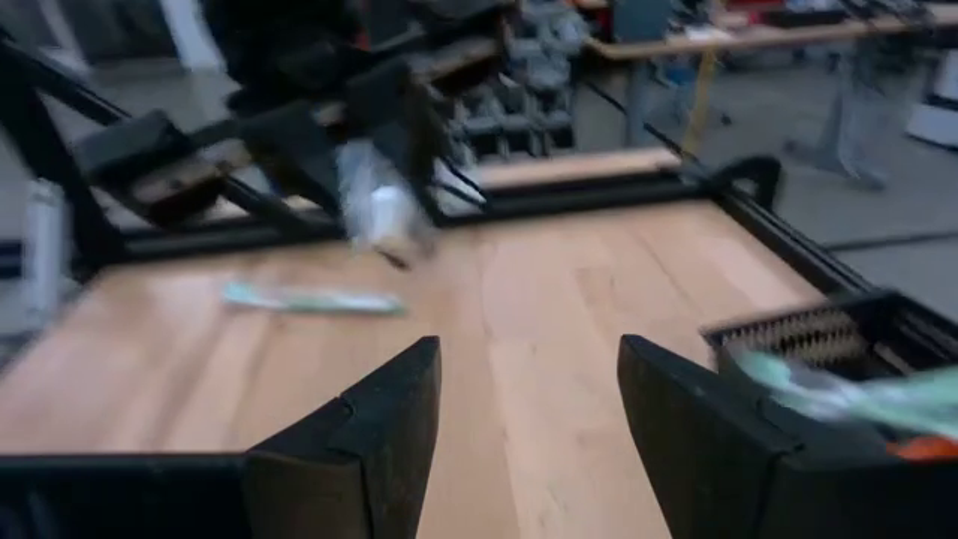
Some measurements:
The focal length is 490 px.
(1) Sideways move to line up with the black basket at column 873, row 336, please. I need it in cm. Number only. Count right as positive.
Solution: 27.2
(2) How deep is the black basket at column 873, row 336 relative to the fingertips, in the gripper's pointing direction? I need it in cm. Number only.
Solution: 21.3
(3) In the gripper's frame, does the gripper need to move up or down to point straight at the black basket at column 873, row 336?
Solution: down
